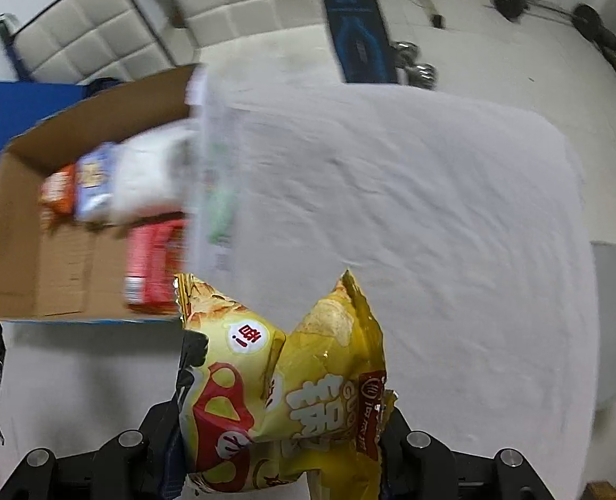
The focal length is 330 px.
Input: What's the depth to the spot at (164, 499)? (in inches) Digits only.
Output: 2.1
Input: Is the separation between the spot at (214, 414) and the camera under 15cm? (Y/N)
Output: Y
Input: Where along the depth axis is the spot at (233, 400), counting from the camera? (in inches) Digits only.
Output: 3.1
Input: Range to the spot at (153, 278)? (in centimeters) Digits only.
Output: 31.5
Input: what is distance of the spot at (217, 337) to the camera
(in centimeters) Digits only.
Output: 9.1
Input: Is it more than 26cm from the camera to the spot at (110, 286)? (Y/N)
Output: Y
